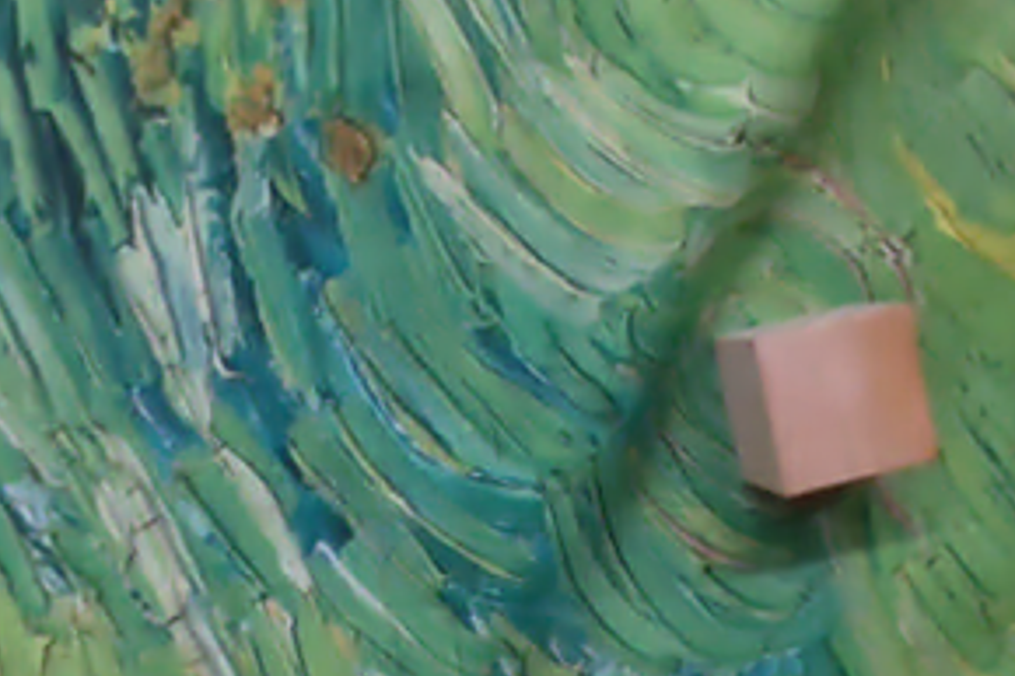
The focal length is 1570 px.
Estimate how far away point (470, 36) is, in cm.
32.1
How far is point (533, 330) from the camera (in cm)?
32.3
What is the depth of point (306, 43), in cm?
31.7
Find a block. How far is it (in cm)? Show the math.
Position in the image: (824, 380)
Opposite edges: (733, 423), (920, 378)
Span in pixels = √((920 - 733)² + (423 - 378)²) = 192 px
Physical span ≈ 3.8 cm
Depth = focal length × physical span / span in pixels = 1570 × 3.8 / 192 = 31.1 cm
